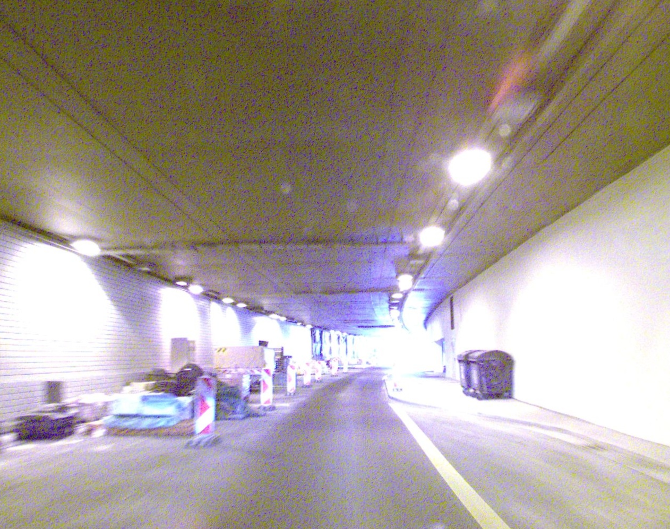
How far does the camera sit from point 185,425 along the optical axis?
32.6ft

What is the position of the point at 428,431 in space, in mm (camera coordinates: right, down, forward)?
(1828, 3258, 9878)

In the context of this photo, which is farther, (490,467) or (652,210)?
(652,210)

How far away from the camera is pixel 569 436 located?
29.5 ft

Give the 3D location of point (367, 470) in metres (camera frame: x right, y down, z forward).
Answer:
(0.42, 2.68, 6.49)

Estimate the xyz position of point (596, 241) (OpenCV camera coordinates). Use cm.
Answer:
(488, -39, 999)

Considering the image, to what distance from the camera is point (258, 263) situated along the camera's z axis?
1664 centimetres

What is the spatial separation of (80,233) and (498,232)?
392 inches

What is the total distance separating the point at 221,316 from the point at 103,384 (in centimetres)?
1230

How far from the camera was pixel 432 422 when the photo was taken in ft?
36.8

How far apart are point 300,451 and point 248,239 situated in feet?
21.5

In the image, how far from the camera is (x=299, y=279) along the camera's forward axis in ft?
65.8

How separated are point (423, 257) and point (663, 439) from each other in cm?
876

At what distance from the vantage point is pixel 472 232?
511 inches

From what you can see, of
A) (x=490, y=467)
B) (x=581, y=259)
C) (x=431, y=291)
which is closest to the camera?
(x=490, y=467)

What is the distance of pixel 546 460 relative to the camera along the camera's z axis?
22.8ft

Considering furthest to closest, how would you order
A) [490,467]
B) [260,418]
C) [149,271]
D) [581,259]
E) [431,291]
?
[431,291] → [149,271] → [260,418] → [581,259] → [490,467]

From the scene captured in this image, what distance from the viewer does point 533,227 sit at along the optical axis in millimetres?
12617

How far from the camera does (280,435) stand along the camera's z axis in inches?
374

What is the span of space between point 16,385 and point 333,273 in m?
10.8

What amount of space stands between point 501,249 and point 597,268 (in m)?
5.12

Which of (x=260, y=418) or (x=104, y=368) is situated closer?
(x=260, y=418)
